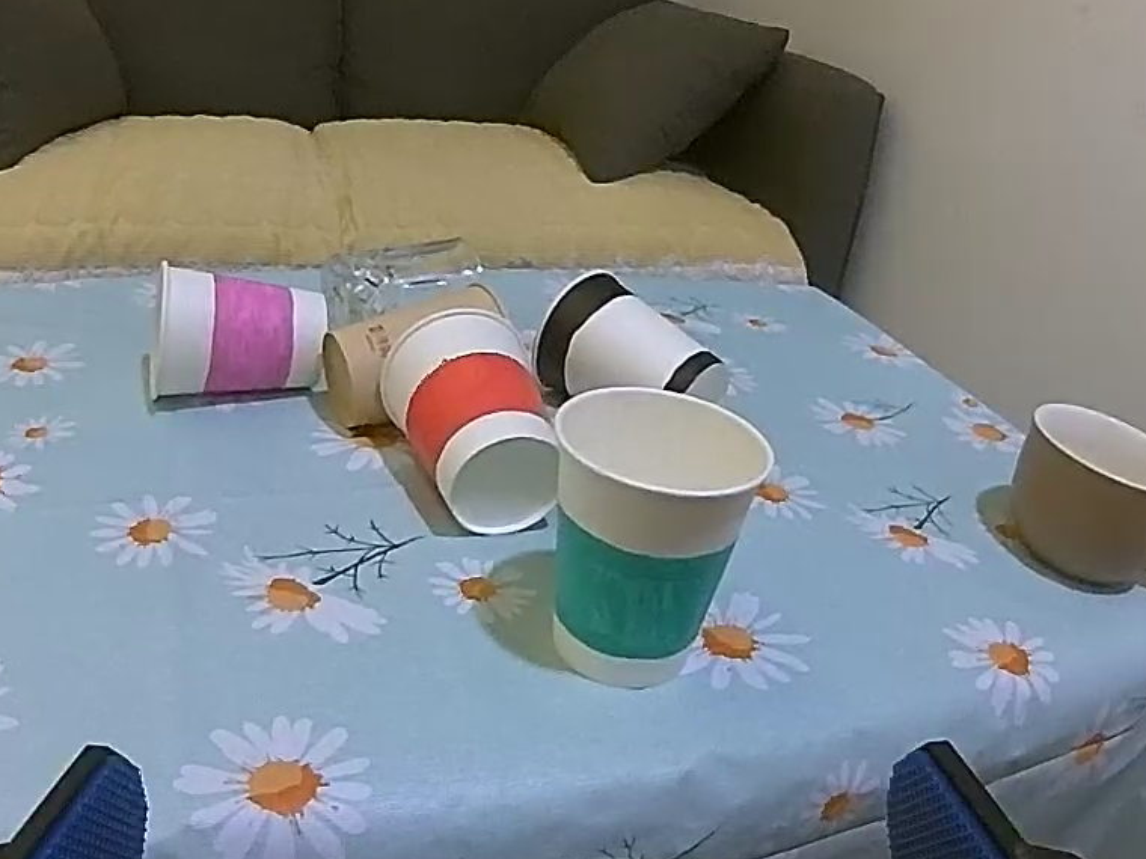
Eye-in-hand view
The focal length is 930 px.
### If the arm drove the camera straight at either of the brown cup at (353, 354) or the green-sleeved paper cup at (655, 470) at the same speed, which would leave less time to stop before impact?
the green-sleeved paper cup

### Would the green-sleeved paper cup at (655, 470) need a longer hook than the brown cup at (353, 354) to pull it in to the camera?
no

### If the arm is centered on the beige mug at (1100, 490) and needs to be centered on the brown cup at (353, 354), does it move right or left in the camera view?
left

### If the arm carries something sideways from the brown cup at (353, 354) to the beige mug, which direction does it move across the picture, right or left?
right

